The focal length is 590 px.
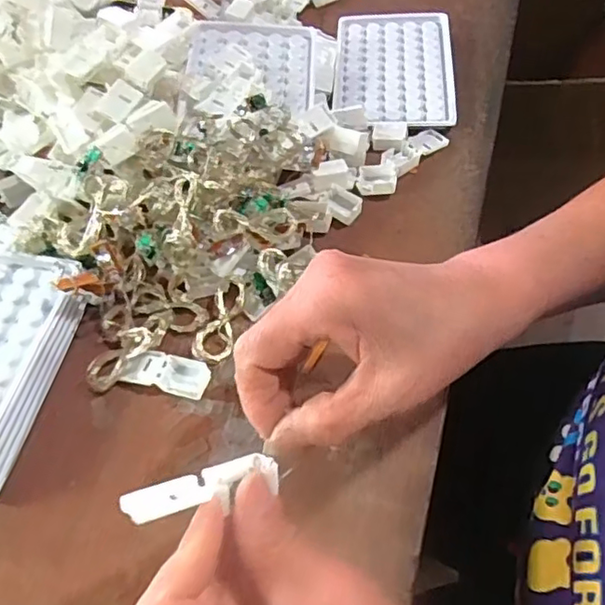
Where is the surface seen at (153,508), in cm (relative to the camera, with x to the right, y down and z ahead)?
(-5.0, 7.0, 22.9)

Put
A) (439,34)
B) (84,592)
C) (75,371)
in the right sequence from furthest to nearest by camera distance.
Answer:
(439,34)
(75,371)
(84,592)

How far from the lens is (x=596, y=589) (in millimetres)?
247

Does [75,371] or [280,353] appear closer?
[280,353]

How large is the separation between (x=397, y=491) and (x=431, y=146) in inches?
9.45

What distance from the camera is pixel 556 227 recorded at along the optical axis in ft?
0.94

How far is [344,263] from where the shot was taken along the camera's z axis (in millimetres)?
246

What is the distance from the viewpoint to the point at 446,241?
378 mm

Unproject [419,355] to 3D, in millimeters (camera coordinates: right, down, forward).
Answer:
(47, 20, 235)

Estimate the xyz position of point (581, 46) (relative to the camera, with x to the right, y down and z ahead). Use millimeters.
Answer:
(378, -347, 723)

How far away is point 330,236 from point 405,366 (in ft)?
0.57

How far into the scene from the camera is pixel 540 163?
0.67m

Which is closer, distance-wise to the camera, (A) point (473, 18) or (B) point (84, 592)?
(B) point (84, 592)

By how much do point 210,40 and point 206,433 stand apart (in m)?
0.29

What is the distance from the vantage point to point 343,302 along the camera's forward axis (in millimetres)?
231

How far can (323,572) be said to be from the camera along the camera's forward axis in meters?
0.22

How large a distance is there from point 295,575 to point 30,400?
0.20m

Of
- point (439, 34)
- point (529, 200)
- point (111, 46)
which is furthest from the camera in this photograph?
point (529, 200)

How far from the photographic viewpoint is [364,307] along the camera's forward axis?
23.1 cm

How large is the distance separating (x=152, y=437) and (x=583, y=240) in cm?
24.9

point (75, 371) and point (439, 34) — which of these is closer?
point (75, 371)

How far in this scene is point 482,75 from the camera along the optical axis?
1.485 ft
